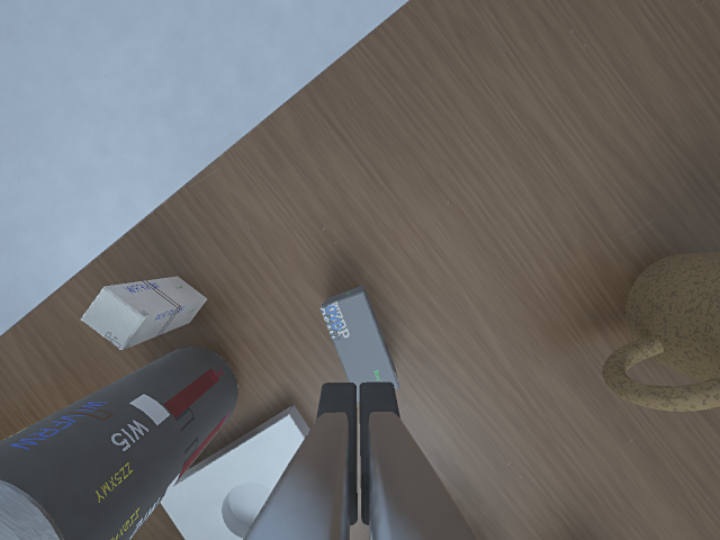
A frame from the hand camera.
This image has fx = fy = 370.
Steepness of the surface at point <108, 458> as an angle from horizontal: 90 degrees
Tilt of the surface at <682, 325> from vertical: 1 degree
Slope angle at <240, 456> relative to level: 0 degrees
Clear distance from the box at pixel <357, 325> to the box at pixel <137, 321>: 7.1 cm
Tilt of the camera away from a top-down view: 3 degrees
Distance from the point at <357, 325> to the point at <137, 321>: 9.8 cm
